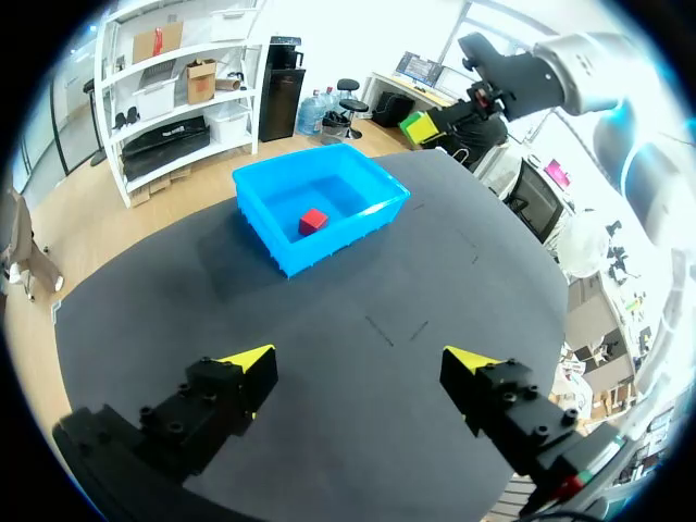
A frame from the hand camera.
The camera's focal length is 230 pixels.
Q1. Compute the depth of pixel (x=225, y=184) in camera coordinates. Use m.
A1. 1.303 m from the camera.

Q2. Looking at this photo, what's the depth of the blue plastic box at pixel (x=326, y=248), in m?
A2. It's about 0.298 m away.

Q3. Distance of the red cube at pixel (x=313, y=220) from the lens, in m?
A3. About 0.311 m.

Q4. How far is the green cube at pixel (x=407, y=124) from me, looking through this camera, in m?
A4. It's roughly 0.218 m from the lens.

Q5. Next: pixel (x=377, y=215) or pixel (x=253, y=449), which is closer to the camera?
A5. It looks like pixel (x=253, y=449) is nearer.

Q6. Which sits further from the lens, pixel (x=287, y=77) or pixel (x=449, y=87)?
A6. It's pixel (x=449, y=87).

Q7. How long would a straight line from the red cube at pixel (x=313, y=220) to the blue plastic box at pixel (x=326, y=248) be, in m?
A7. About 0.048 m, straight-line.

